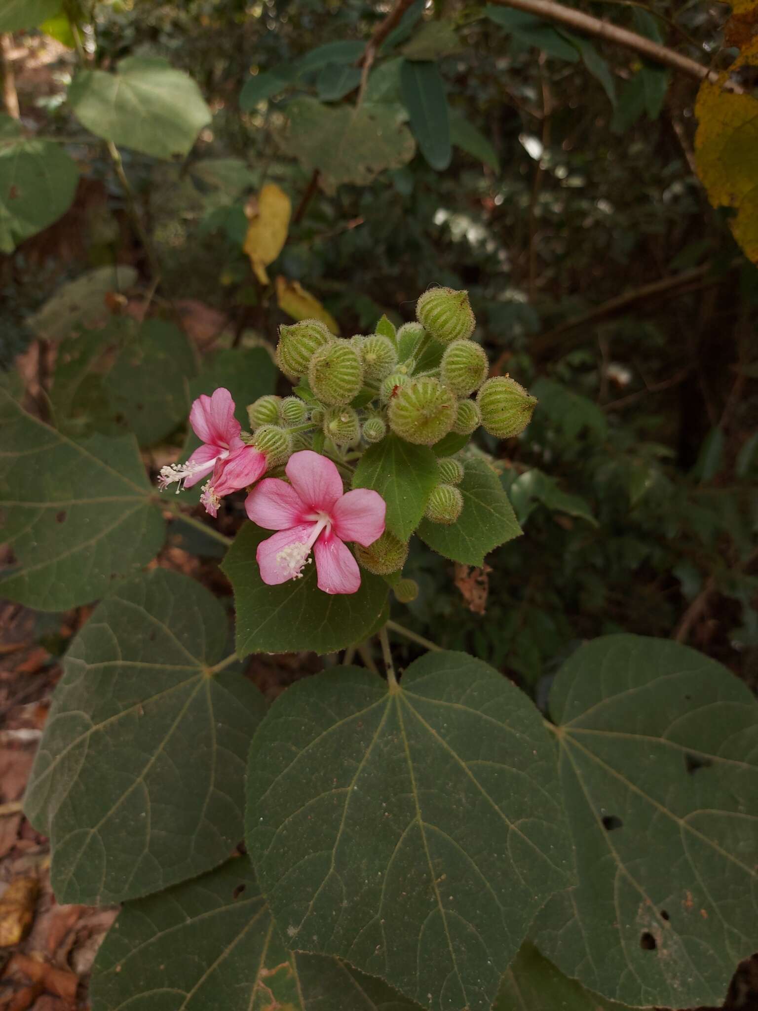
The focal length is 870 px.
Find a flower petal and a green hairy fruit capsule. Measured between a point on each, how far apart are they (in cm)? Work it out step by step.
Flower petal: pixel (284, 554), depth ≈ 22.1 cm
Green hairy fruit capsule: pixel (423, 410), depth ≈ 22.0 cm
Offset in the image plane ≈ 5.1 cm
Depth offset = 22.1 - 22.0 = 0.1 cm
Total distance = √(offset in the image plane² + depth offset²) = √(5.1² + 0.1²) = 5.1 cm
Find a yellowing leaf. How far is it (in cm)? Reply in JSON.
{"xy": [267, 228], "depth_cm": 38.4}
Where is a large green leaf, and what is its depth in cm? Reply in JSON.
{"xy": [142, 745], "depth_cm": 30.3}
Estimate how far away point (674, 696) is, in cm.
31.9
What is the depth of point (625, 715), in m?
0.32
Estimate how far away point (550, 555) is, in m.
0.42
